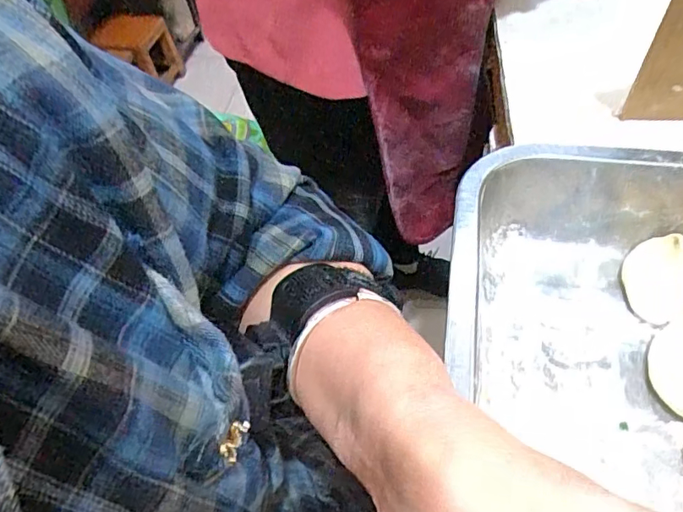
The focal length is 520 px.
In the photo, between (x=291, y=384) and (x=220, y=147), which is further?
(x=220, y=147)

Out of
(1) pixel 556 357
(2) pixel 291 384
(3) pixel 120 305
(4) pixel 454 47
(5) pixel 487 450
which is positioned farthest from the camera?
(4) pixel 454 47

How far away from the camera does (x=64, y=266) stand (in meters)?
0.166

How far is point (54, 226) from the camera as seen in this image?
16.3 centimetres

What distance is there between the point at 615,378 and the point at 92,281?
26.9 centimetres

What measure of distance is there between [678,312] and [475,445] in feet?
0.698

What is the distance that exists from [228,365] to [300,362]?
0.157 feet

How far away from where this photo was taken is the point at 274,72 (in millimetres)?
621

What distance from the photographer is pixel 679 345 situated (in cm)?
28.1

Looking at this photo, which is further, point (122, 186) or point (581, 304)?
point (581, 304)

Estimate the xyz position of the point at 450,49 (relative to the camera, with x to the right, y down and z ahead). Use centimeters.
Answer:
(12.4, -23.6, 58.6)

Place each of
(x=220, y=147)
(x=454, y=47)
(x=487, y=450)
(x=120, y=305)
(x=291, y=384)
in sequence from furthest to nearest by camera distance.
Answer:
(x=454, y=47) → (x=220, y=147) → (x=291, y=384) → (x=120, y=305) → (x=487, y=450)

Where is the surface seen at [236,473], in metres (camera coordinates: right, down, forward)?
(-0.039, 0.082, 0.197)

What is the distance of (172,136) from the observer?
0.233 meters

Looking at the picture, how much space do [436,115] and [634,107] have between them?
0.918ft

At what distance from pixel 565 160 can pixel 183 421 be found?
254 millimetres

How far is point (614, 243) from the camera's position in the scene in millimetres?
332

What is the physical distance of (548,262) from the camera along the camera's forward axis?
0.335 metres

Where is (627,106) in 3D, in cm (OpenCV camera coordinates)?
(24.0, -12.5, 42.2)

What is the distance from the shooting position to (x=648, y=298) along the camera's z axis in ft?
1.002

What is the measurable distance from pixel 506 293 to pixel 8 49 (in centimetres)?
27.7

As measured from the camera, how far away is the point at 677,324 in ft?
0.941

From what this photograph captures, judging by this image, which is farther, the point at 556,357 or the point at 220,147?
the point at 556,357
